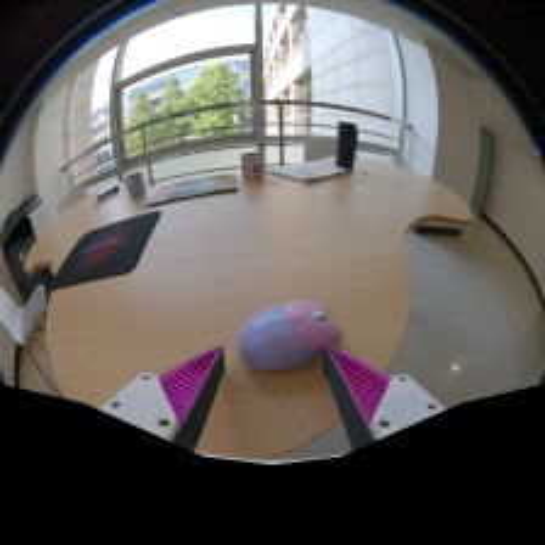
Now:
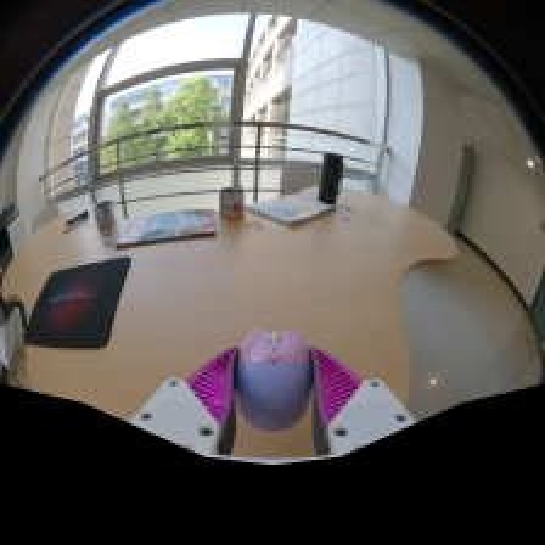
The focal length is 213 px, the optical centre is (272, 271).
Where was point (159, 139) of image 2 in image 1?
[183, 125]
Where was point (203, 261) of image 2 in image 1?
[225, 208]
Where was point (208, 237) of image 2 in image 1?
[231, 192]
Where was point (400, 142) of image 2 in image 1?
[419, 118]
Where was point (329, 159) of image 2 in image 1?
[343, 127]
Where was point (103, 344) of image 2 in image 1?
[131, 268]
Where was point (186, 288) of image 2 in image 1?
[208, 225]
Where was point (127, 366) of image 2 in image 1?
[149, 281]
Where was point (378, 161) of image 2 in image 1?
[400, 137]
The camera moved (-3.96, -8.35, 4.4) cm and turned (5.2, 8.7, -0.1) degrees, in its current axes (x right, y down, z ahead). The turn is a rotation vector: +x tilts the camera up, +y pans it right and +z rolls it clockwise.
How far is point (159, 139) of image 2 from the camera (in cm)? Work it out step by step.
In image 1: (183, 125)
Lens distortion: too large to triangulate
Depth by eye: about 139.5 cm
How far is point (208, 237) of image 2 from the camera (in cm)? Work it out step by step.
In image 1: (231, 192)
Lens distortion: too large to triangulate
Depth by eye: about 49.7 cm
